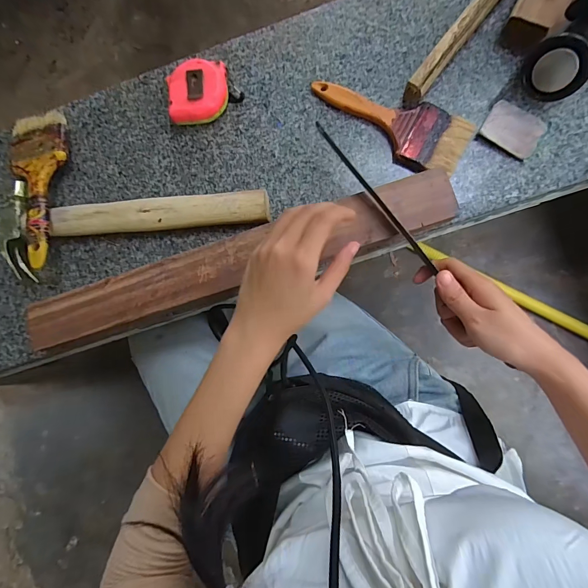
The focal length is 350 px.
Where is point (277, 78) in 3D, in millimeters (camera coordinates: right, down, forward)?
(-19, -259, 424)

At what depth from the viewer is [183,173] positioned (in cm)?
42.7

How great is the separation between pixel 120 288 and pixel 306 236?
237 millimetres

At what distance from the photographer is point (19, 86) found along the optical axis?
1.574m

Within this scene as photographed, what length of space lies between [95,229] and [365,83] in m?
0.357

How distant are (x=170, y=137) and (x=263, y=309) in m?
0.283

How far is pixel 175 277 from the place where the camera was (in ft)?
1.265

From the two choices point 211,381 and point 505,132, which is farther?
point 505,132

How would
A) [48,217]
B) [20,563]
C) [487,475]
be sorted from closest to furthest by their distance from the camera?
[487,475] < [48,217] < [20,563]

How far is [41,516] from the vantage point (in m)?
1.043

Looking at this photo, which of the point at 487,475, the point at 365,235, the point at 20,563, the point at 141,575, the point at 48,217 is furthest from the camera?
the point at 20,563

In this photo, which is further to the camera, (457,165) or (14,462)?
(14,462)

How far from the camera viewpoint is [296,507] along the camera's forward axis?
327mm

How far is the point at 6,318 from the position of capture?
0.439m

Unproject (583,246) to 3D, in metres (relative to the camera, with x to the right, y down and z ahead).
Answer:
(0.875, -0.143, 1.065)

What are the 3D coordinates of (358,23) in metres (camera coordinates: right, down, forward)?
(0.077, -0.321, 0.418)

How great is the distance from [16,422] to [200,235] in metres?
1.090

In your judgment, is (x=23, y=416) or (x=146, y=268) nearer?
(x=146, y=268)

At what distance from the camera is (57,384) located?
3.506 feet

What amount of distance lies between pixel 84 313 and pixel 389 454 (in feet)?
1.150

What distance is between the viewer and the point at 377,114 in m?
0.395

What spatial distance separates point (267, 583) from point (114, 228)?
368mm

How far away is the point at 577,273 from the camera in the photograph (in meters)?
1.102
